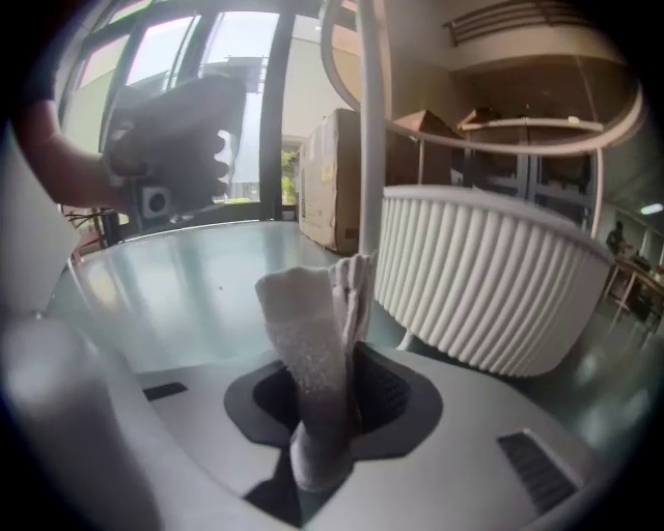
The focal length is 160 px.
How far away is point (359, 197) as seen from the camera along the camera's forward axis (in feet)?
1.616

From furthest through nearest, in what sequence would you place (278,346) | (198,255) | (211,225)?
(211,225) → (198,255) → (278,346)

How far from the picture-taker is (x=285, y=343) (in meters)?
0.071

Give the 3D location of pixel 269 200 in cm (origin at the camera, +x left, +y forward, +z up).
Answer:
(56.3, 120.8, 56.1)

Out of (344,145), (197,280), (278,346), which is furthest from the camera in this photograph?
(344,145)

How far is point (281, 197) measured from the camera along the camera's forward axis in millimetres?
1228

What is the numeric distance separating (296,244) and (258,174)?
93.0 cm

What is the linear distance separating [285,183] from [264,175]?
0.628 feet

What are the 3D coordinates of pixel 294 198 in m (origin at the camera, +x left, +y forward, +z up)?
(0.366, 1.286, 0.600)

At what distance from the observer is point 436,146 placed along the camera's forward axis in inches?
22.39

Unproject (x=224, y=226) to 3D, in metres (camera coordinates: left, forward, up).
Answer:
(0.848, 1.030, 0.308)

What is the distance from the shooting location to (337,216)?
490 millimetres

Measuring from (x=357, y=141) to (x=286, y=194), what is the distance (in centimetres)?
99.3

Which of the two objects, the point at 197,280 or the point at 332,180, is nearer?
the point at 197,280

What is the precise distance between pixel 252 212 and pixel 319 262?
1.060 metres

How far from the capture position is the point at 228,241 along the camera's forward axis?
0.667 meters

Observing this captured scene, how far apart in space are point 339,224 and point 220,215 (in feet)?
3.808

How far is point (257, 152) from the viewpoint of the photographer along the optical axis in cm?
103.2

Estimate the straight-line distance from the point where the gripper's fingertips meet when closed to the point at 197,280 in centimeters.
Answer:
42.5

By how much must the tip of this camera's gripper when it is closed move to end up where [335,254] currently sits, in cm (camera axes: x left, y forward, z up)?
(-0.6, 45.7, 9.8)

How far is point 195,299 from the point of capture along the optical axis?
26.9cm

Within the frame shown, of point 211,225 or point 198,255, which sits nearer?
point 198,255

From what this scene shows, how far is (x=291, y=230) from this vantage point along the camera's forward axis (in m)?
0.920

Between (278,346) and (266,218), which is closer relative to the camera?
(278,346)

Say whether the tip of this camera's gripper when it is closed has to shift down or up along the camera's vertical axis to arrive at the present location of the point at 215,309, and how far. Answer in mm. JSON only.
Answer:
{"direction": "down", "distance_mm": 28}

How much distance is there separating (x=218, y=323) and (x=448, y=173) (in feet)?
3.630

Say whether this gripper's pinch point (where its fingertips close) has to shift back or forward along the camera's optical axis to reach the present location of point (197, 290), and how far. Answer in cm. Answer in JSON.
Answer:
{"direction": "forward", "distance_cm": 18.9}
